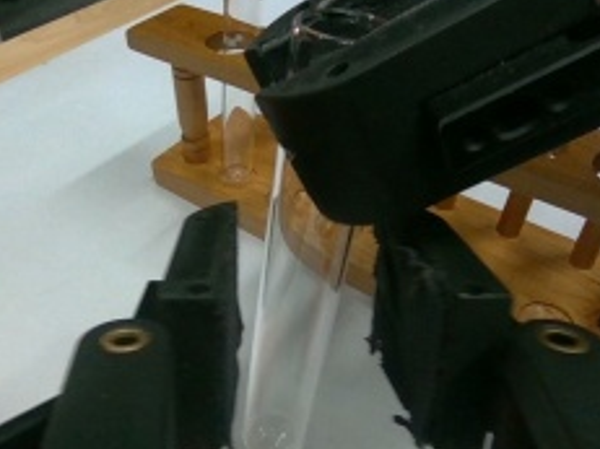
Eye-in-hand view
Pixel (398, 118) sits 7 cm from the camera.
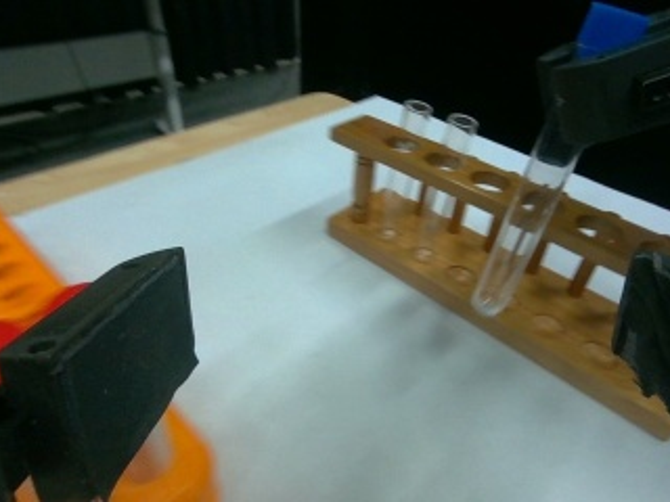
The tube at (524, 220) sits 15 cm from the camera.
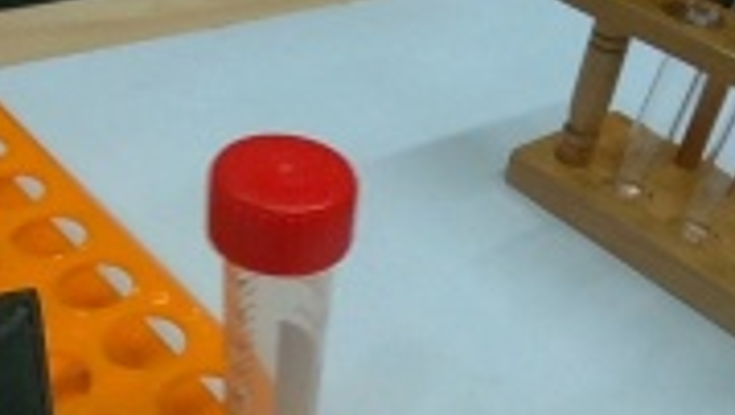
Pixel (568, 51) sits 47 cm from the camera.
